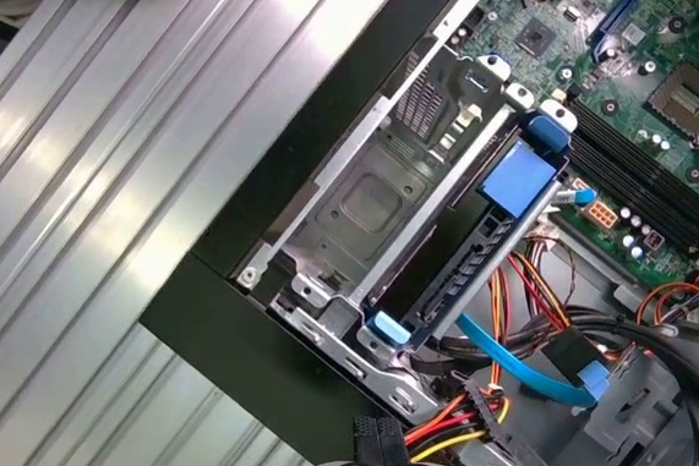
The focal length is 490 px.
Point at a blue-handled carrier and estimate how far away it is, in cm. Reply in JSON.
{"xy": [518, 179], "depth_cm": 20.4}
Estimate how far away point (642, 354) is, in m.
0.297
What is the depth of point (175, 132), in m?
0.372
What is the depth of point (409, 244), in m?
0.212
